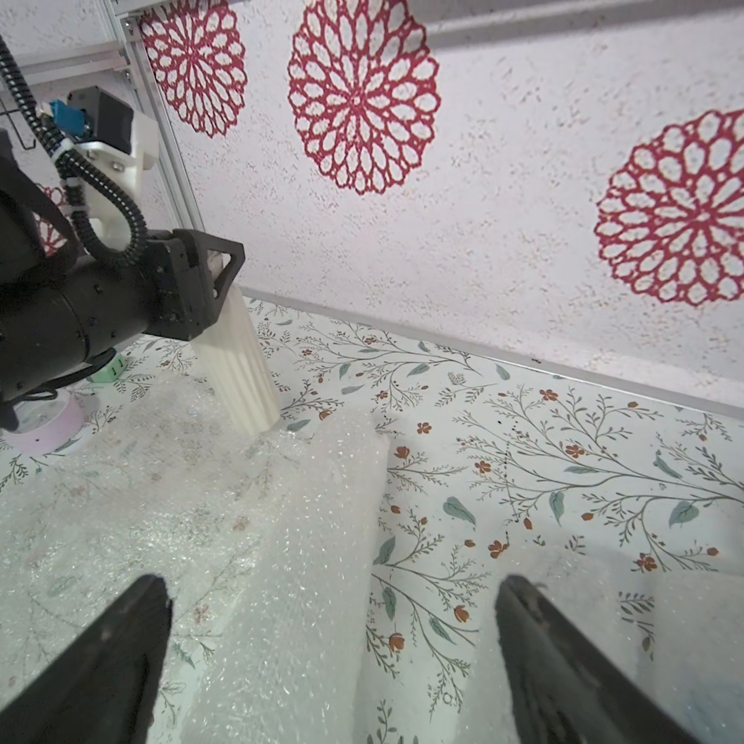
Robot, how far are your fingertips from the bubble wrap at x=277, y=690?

186 millimetres

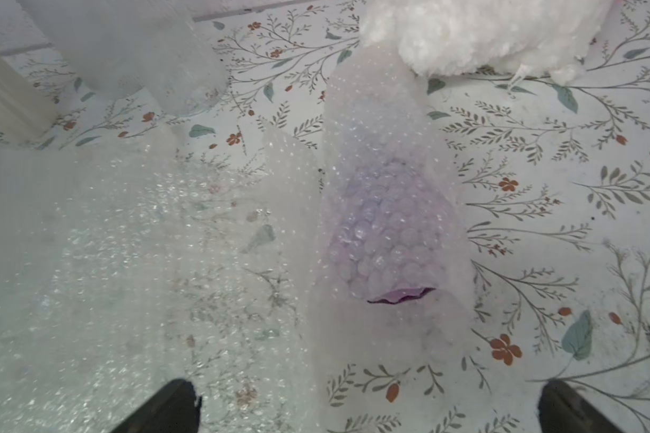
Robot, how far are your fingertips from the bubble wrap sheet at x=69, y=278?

352 millimetres

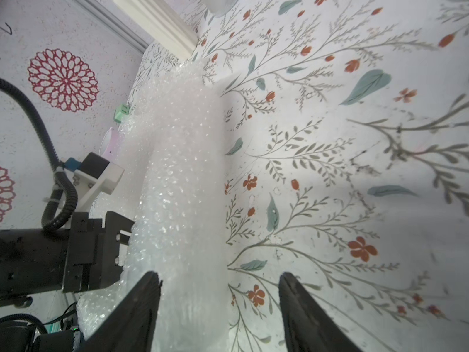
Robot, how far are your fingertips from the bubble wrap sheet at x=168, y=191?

96 millimetres

